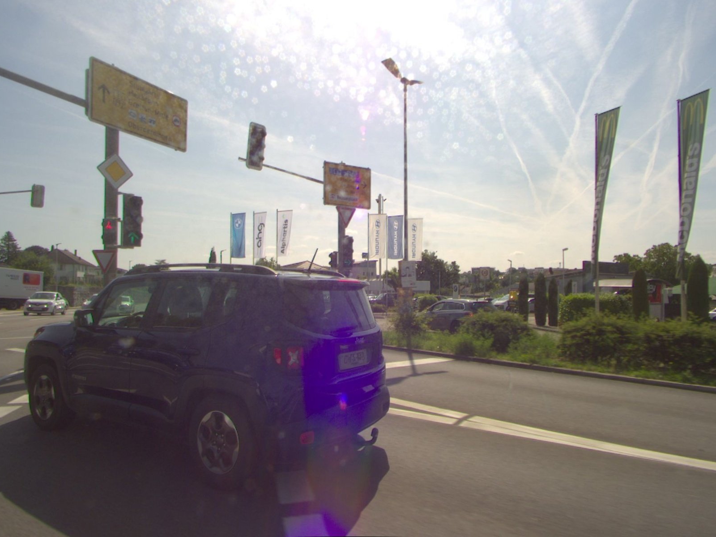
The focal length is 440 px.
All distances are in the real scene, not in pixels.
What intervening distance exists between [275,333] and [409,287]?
470 inches

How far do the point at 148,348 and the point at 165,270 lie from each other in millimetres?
753

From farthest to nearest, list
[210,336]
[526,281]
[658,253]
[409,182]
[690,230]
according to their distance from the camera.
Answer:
[658,253], [526,281], [690,230], [409,182], [210,336]

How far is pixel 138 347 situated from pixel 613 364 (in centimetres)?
873

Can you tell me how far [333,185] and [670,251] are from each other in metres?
82.0

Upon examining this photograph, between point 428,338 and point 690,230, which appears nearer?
point 428,338

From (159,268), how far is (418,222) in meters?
35.5

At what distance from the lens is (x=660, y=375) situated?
777 cm

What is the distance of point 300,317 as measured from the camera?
3044mm

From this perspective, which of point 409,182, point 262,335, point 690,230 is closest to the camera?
point 262,335

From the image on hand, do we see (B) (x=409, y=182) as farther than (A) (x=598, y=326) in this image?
Yes

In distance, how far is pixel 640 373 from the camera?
8.02 m

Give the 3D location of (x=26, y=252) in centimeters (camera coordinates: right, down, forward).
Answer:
(-4508, -215, 5859)

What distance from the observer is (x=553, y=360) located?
9073 millimetres

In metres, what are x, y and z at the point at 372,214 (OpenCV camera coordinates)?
(1.14, -4.37, 37.33)

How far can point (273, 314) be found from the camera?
316 cm

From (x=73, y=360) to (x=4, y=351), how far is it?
7875mm

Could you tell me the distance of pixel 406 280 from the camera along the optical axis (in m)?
14.8

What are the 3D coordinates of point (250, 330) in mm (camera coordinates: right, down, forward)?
(-783, 438, 3170)

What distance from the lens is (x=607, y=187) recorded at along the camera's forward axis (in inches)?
717

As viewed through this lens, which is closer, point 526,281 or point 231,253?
point 526,281

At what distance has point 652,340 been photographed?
828cm

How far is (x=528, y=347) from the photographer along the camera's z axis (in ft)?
33.3
